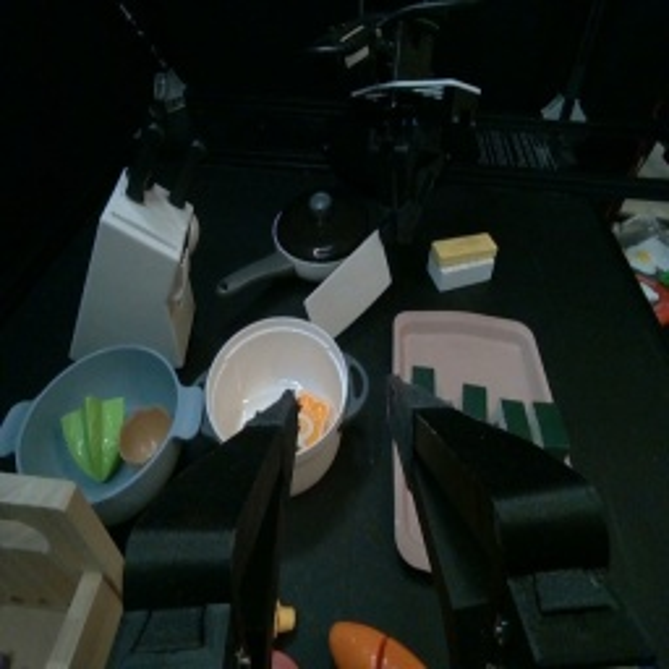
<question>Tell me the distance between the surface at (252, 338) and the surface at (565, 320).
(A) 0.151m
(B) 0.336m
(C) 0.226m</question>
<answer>(B) 0.336m</answer>
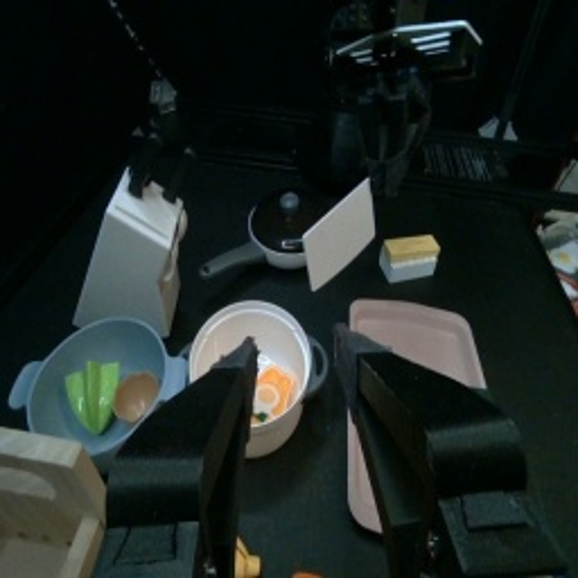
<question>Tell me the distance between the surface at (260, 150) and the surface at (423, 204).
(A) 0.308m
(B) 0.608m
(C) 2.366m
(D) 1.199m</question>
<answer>(A) 0.308m</answer>
